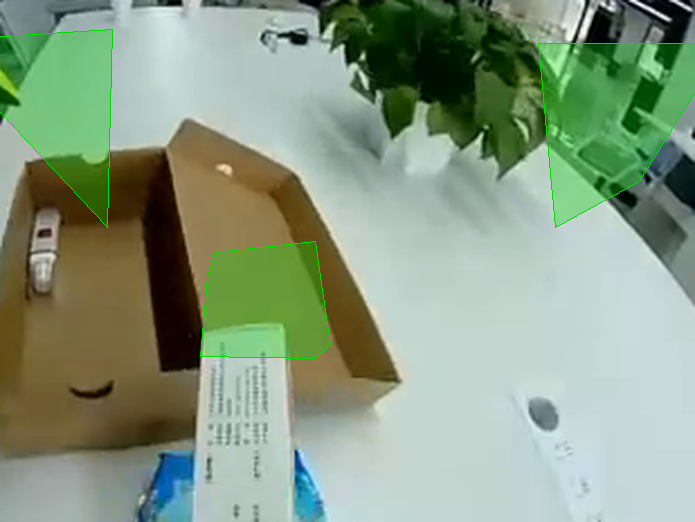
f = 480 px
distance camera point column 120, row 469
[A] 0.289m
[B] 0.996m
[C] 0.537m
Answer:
A
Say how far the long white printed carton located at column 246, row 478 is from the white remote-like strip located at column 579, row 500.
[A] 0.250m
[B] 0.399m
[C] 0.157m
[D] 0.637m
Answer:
B
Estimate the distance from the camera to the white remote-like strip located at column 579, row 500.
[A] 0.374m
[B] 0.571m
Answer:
A
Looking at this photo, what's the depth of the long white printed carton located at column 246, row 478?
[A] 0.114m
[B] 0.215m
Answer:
A
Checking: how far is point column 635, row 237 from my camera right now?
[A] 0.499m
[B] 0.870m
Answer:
B
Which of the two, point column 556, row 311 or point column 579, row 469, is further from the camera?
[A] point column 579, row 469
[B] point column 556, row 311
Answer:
B
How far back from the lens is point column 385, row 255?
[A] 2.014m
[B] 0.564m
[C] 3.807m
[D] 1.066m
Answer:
B
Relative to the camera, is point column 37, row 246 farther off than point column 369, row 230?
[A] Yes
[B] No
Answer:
B
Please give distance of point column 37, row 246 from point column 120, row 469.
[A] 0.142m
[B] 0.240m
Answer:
B
